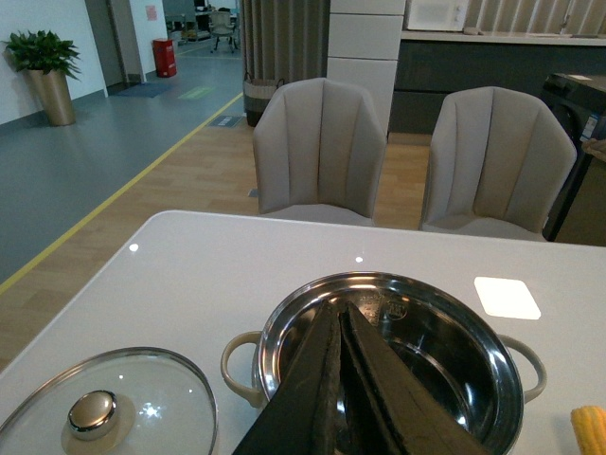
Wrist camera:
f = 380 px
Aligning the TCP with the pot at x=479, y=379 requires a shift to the right.
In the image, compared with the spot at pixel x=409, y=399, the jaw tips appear higher.
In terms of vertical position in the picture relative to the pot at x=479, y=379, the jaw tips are further up.
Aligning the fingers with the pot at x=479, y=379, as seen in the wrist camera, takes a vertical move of 24 centimeters down.
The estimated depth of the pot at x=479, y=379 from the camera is 37 centimeters.
